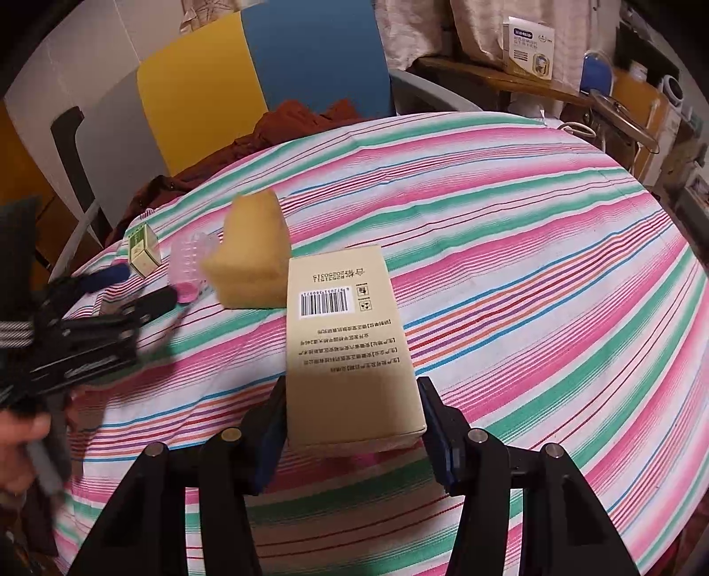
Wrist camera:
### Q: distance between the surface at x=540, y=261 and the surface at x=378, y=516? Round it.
0.21 meters

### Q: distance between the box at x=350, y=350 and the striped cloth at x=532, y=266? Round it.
0.16 meters

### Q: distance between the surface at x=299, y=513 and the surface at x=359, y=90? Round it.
0.89 meters

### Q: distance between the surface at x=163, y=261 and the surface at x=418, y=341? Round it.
0.27 meters

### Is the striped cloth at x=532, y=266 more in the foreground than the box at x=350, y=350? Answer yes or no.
no

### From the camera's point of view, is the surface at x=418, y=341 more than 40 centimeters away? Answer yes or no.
no

